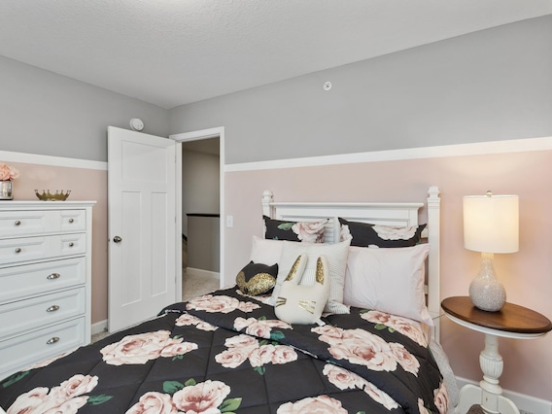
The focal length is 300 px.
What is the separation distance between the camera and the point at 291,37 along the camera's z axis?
6.86 ft

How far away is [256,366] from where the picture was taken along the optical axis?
1.14 meters

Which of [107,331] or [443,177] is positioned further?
[107,331]

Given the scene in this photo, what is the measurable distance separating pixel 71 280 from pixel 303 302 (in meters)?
2.04

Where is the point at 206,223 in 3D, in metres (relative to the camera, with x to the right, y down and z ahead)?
(-1.20, 0.28, 5.16)

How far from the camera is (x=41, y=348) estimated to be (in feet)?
7.50

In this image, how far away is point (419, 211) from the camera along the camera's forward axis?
2.15 m

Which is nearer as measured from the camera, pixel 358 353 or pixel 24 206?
pixel 358 353

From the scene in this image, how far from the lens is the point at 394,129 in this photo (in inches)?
89.2

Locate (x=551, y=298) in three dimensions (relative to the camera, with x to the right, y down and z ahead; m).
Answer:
(1.71, 0.57, 1.78)

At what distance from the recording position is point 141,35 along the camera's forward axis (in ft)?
6.87

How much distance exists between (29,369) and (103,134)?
8.15 feet

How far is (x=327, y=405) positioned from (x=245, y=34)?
7.16 feet

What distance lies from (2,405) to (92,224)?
228cm

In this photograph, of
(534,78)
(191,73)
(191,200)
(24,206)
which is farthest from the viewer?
(191,200)

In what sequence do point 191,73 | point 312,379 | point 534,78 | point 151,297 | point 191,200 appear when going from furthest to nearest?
point 191,200, point 151,297, point 191,73, point 534,78, point 312,379

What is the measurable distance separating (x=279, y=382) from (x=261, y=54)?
2.24 metres

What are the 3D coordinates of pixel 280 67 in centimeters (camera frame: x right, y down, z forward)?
(4, -120, 254)

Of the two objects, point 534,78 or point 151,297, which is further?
point 151,297

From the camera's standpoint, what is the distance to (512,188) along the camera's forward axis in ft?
6.15

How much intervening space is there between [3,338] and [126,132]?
1971 millimetres

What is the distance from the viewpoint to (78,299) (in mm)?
2499

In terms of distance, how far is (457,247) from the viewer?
2.04 meters
